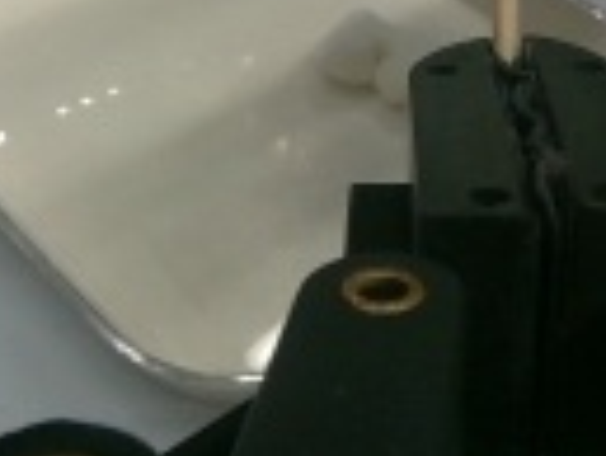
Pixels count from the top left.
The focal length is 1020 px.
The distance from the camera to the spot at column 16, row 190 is 9.1 inches.
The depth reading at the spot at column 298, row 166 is 9.4 inches.
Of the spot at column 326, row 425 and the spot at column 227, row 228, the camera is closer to the spot at column 326, row 425.
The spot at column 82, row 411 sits 7.9 inches from the camera.
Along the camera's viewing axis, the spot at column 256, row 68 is 10.2 inches out.
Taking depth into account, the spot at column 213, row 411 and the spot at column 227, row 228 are 1.7 inches apart.
